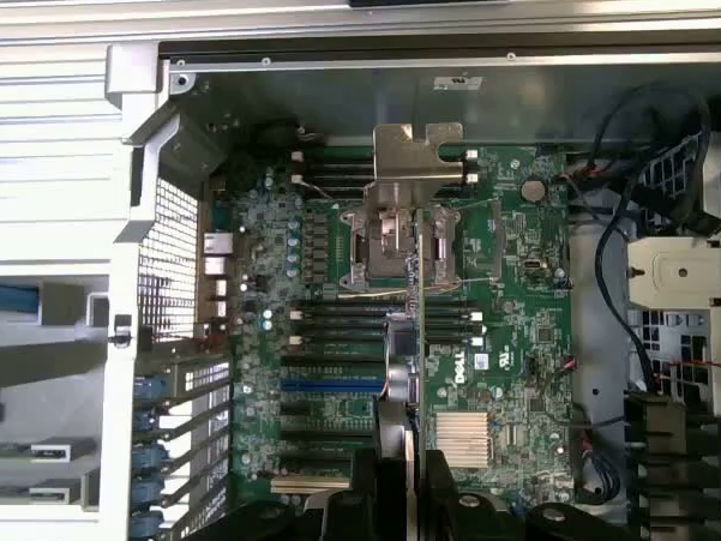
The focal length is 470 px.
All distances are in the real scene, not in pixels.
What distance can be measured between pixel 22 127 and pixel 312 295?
0.338 metres

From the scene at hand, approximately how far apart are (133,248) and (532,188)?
0.307 m

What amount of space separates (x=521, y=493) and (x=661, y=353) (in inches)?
6.11

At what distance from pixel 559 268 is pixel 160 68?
0.325 metres

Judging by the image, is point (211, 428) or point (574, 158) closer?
point (211, 428)

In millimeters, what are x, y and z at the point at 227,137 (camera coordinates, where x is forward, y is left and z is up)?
(373, 105, 104)

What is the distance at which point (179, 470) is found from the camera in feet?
1.007

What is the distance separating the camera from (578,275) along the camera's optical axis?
0.400 m

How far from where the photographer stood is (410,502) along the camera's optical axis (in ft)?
0.379

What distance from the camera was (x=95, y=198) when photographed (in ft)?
1.506

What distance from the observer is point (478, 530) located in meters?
0.084

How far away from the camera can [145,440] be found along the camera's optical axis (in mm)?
288

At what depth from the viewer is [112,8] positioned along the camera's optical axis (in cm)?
46.4

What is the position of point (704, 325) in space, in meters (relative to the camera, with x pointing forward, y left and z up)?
(0.308, -0.228, -0.037)

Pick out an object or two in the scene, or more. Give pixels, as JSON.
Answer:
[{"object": "socket", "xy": [392, 241]}]

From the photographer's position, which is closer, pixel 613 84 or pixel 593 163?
pixel 613 84

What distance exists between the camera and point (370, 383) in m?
0.396

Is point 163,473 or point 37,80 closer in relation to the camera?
point 163,473
